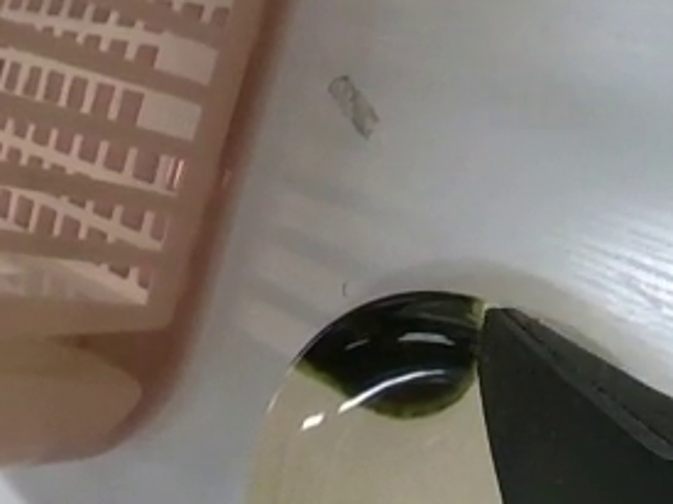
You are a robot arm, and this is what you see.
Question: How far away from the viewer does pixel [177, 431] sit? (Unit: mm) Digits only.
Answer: 399

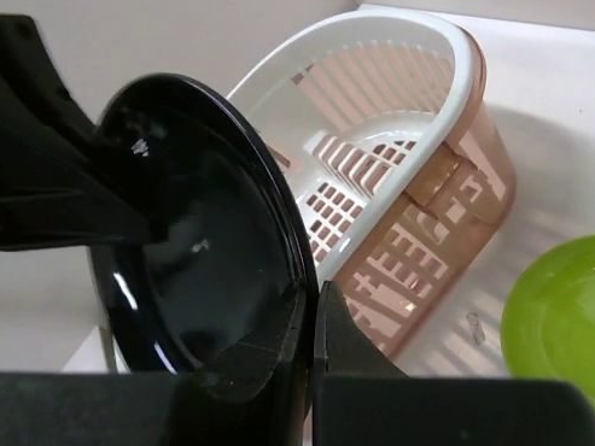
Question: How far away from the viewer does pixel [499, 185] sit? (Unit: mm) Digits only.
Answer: 401

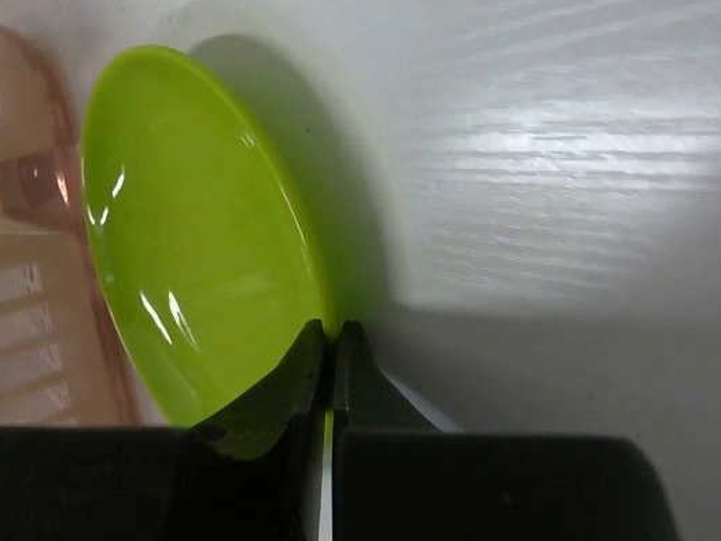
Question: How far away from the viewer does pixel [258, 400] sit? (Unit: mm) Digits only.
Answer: 89

